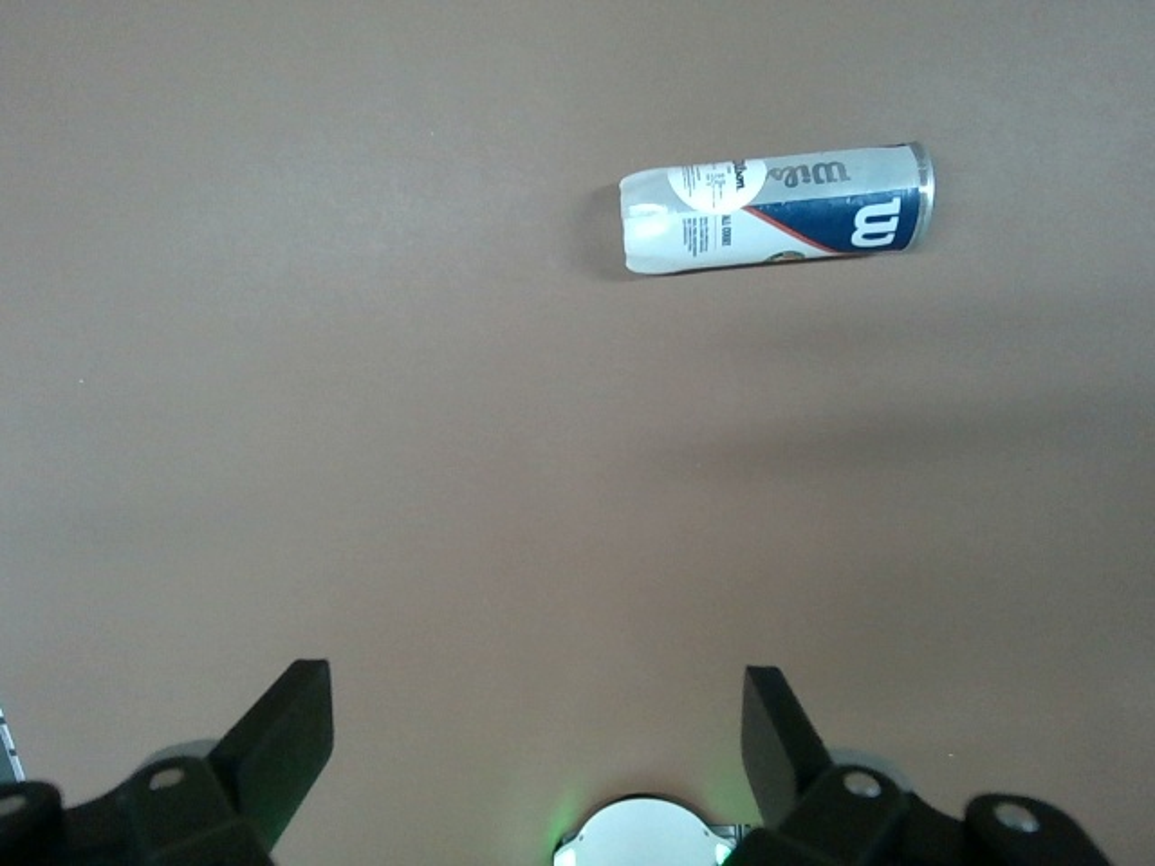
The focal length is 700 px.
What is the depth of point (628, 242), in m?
0.505
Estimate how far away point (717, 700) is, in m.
0.669
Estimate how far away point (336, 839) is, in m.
0.736
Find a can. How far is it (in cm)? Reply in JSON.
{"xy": [863, 199], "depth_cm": 48.1}
